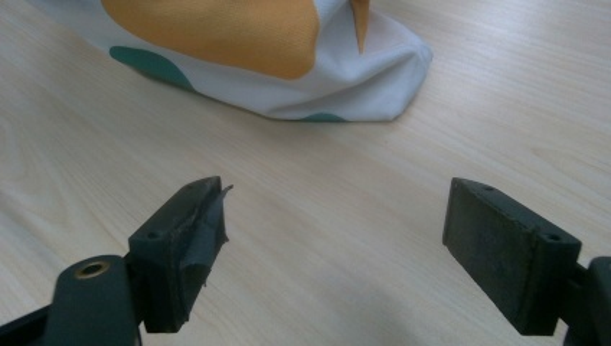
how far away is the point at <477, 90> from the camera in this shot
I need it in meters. 0.216 meters
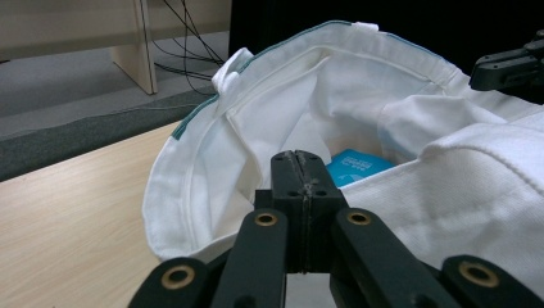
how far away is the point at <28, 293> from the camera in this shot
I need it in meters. 0.267 meters
